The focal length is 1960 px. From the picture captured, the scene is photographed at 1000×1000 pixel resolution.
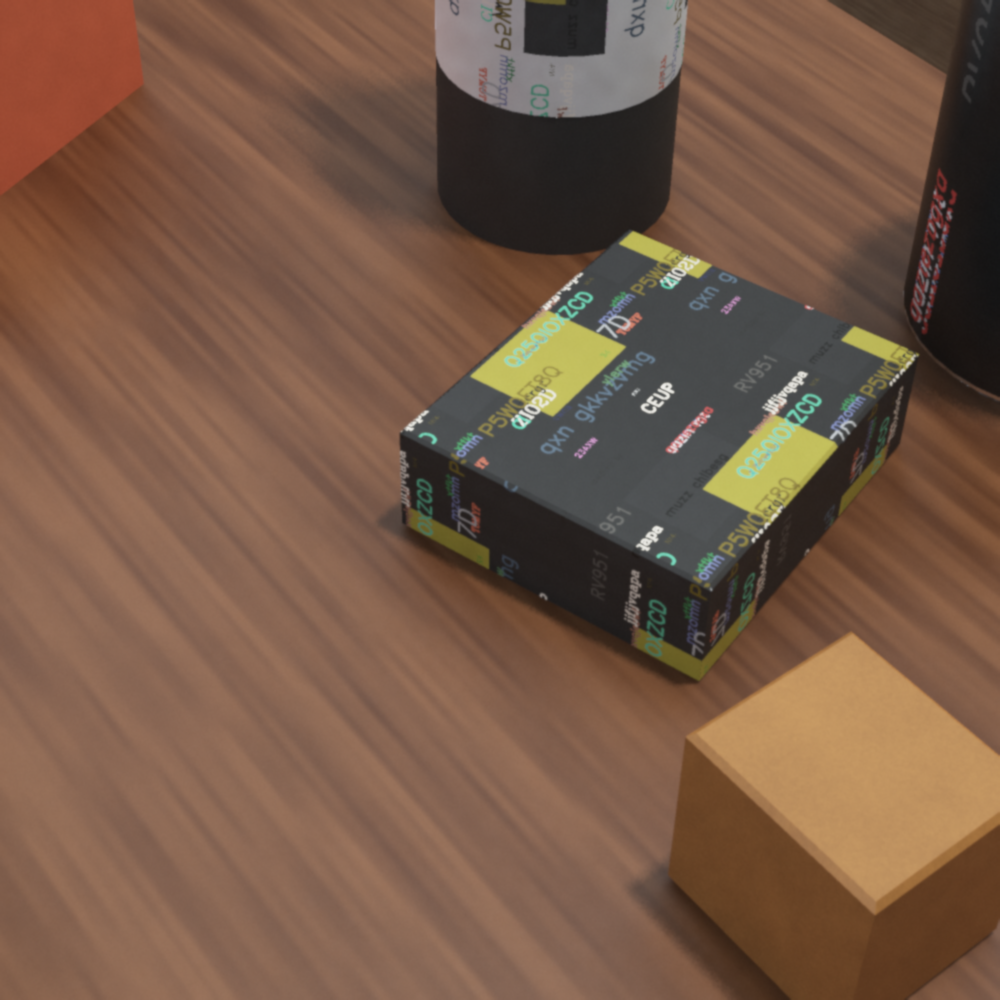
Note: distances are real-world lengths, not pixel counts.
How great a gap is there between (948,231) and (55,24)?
0.227 meters

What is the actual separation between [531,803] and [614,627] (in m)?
0.044

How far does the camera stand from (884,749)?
321 millimetres

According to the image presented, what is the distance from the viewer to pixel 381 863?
0.354 meters

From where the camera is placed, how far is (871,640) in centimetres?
39.3

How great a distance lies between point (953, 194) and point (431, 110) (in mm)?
161

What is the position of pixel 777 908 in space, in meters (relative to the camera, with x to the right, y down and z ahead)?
(0.046, 0.067, 0.323)

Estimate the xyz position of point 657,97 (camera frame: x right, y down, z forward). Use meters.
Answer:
(0.037, -0.095, 0.463)

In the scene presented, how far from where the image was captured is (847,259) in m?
0.483

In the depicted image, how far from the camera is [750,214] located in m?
0.495

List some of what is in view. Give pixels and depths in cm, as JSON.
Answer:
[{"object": "box", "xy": [657, 447], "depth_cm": 39.3}]

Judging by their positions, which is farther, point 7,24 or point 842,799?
point 7,24

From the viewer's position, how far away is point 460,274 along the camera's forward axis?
47.6 centimetres

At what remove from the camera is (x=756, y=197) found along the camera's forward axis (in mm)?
501

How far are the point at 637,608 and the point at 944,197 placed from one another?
121 millimetres

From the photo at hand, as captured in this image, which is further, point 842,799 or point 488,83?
point 488,83

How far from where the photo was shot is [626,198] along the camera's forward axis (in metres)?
0.477

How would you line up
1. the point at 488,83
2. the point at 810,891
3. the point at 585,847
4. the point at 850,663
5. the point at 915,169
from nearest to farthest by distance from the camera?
the point at 810,891
the point at 850,663
the point at 585,847
the point at 488,83
the point at 915,169
